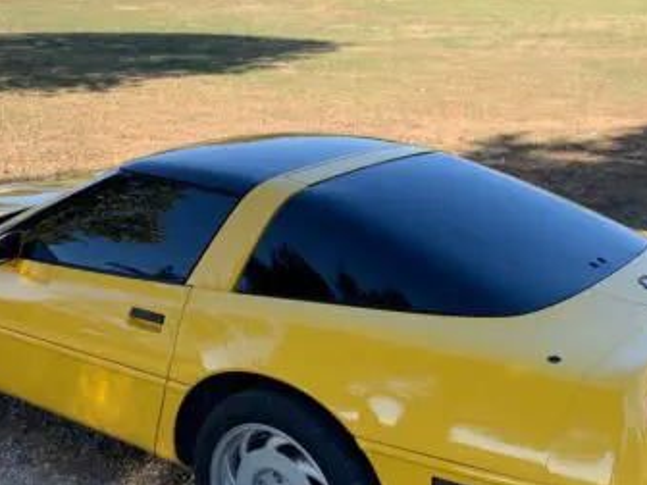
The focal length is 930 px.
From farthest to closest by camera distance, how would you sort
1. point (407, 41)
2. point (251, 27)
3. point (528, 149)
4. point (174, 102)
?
point (251, 27) → point (407, 41) → point (174, 102) → point (528, 149)

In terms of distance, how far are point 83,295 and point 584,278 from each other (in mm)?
1744

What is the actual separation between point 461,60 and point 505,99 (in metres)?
6.78

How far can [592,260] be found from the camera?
323cm

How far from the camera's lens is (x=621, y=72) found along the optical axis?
19703 millimetres

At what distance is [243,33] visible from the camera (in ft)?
98.2

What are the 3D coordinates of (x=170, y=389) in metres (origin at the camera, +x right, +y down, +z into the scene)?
(-0.52, 0.50, 3.10)

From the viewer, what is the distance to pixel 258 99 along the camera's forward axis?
617 inches

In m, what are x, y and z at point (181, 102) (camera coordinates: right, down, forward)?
(-2.34, -2.30, 15.23)

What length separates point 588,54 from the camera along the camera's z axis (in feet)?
76.2

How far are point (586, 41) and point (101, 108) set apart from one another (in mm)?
16831

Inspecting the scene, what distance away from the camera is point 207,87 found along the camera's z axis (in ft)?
56.3

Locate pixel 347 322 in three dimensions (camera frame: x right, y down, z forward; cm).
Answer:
(7, 24, 280)

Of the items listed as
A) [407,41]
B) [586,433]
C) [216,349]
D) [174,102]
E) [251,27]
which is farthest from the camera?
[251,27]

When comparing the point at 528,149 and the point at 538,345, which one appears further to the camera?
the point at 528,149

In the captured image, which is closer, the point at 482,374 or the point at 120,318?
the point at 482,374

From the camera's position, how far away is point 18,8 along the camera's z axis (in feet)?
135

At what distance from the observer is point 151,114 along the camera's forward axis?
45.9 ft

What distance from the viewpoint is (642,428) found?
2.44 meters

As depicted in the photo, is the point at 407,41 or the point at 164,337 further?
the point at 407,41

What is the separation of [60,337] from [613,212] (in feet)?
19.6

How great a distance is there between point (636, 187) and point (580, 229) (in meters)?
6.12

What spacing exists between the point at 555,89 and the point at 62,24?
70.1 feet
